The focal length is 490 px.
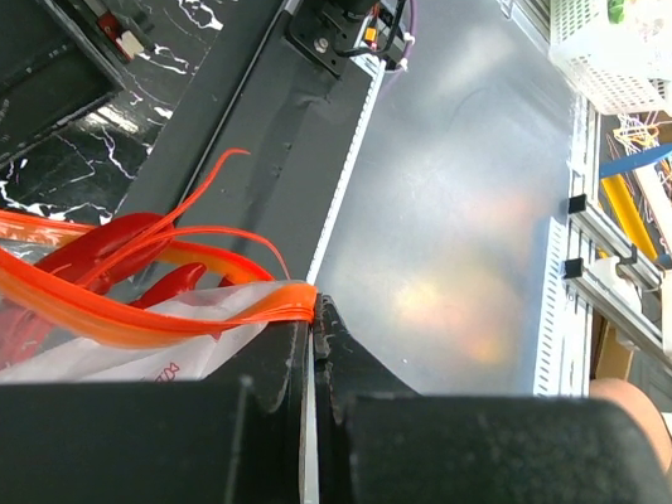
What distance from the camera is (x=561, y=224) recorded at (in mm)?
726

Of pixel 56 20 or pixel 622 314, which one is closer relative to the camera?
pixel 56 20

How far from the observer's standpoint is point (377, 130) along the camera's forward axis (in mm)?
517

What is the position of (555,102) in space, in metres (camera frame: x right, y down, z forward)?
(0.355, -0.242, 0.796)

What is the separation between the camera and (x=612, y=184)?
244.2cm

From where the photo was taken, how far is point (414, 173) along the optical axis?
54.1 cm

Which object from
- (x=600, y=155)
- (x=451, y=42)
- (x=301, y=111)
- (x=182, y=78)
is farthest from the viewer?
(x=600, y=155)

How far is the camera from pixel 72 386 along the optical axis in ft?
0.112

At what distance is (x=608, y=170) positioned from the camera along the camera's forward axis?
2225 mm

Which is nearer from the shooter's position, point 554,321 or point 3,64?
point 3,64

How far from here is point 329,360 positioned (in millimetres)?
93

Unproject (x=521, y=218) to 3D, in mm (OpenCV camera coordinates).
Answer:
(247, -45, 662)

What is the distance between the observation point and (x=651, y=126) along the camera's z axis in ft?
11.032

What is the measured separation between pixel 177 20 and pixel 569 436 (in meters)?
0.441

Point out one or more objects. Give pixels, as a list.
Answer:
- zip-top bag [102, 366]
- zipper [102, 309]

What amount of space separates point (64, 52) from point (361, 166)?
1.091 feet

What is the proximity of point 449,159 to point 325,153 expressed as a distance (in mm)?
189

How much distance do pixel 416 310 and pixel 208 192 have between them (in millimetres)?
243
